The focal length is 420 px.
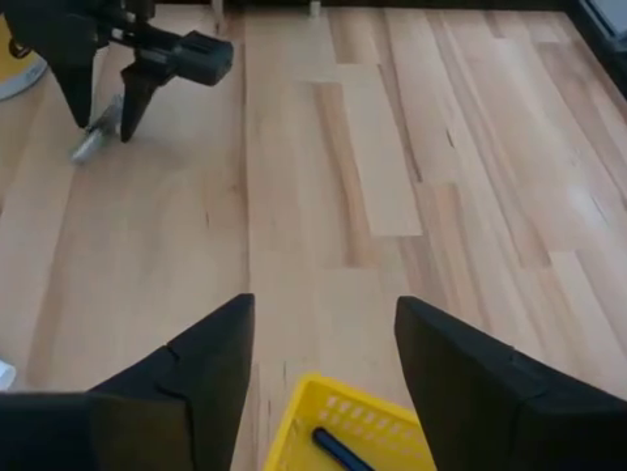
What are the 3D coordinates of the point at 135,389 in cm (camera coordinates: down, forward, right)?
(2.2, 5.9, -2.5)

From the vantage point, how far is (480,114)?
1.349 feet

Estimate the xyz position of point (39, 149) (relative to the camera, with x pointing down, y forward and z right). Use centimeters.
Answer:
(-7.1, 33.9, -22.8)

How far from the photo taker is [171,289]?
288mm

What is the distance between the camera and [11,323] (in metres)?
0.264

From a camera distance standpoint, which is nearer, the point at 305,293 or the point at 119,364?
the point at 119,364

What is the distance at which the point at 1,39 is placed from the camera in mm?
334

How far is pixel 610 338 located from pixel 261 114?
324 mm

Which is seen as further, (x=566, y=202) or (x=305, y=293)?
(x=566, y=202)

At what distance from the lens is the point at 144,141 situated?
1.162 feet

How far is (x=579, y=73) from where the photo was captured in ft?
1.510

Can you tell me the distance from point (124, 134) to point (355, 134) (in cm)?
19.8

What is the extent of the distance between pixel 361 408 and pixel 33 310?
220 millimetres

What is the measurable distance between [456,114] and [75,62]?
324mm

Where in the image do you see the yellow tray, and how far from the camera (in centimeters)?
(353,425), 23.3 centimeters

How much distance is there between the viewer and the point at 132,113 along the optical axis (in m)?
0.327

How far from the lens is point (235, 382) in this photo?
8.3cm

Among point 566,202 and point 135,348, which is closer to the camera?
point 135,348
